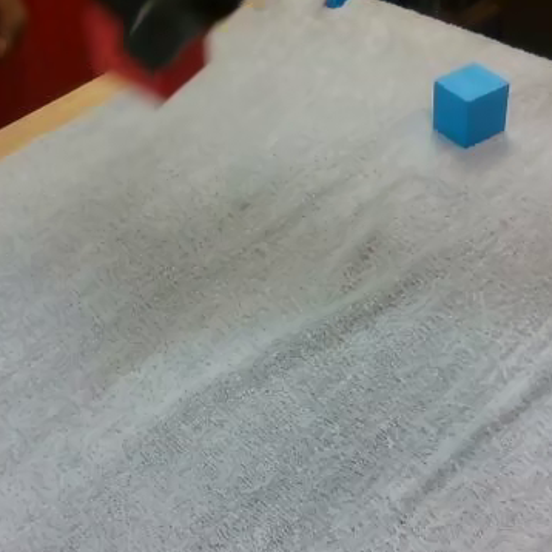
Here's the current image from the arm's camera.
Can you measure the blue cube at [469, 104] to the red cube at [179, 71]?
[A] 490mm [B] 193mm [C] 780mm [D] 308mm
[D]
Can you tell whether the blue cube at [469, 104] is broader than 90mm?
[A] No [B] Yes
[A]
